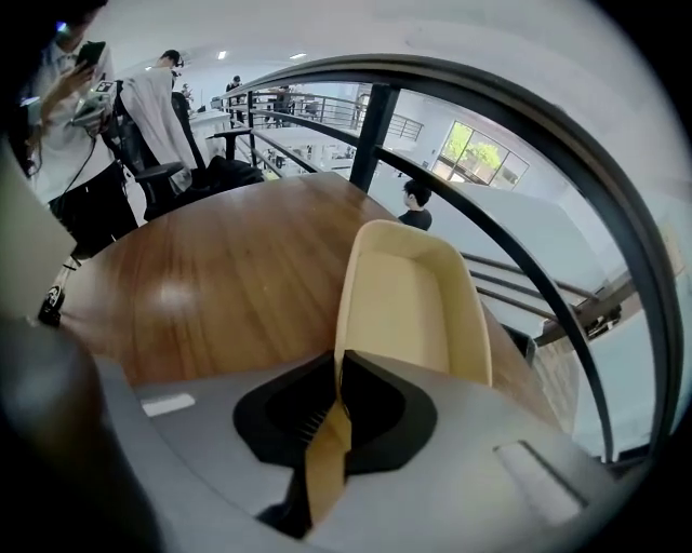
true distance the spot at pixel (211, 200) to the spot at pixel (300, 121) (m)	0.606
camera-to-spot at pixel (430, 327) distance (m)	0.148
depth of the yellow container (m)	0.152
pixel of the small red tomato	not in frame
